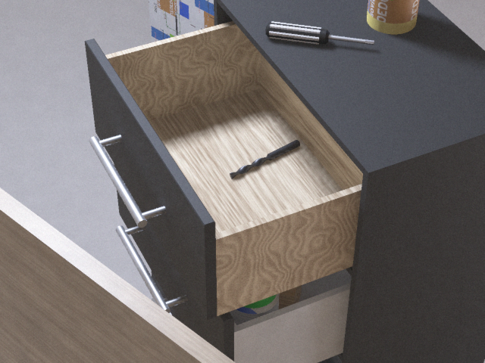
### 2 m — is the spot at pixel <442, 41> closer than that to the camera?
yes

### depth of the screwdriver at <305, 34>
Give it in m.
around 1.18 m

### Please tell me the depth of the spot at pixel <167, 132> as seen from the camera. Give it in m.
around 1.31 m

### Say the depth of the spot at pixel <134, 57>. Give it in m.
around 1.25 m

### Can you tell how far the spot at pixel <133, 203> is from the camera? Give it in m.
around 1.10 m

